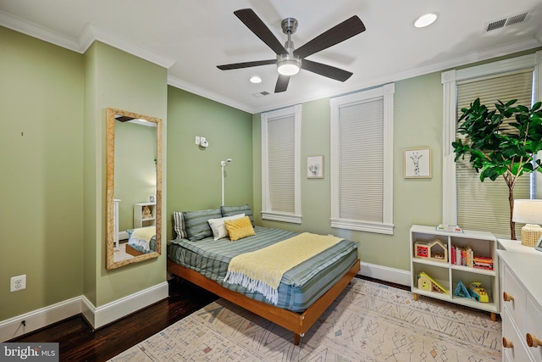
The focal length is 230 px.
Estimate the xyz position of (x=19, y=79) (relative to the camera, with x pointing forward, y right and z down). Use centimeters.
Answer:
(212, -231, -93)

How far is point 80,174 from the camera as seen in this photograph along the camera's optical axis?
2457 mm

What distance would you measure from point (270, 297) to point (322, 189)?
84.3 inches

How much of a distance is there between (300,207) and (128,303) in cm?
269

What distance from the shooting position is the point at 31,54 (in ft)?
7.13

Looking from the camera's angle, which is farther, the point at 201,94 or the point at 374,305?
the point at 201,94

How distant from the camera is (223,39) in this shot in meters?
2.36

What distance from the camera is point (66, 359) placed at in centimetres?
182

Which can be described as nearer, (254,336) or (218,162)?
(254,336)

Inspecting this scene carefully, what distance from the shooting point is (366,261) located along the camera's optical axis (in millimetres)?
3377

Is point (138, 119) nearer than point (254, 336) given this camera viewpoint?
No

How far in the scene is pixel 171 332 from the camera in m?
2.16

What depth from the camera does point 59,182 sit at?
2.32m

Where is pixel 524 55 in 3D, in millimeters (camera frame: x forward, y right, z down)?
(2408, 2651, -1310)

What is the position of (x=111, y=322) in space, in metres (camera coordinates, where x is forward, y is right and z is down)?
(2.28, -1.58, 1.40)

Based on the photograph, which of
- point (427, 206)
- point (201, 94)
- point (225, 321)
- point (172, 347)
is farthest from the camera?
point (201, 94)

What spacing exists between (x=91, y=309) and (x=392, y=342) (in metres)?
2.84

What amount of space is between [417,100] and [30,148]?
4312 mm

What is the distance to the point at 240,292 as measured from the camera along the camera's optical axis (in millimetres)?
2232

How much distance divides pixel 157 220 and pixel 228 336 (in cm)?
147

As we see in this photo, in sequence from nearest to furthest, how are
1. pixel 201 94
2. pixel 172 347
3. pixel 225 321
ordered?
pixel 172 347, pixel 225 321, pixel 201 94

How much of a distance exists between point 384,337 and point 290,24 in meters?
2.94

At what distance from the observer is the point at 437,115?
2.86 metres
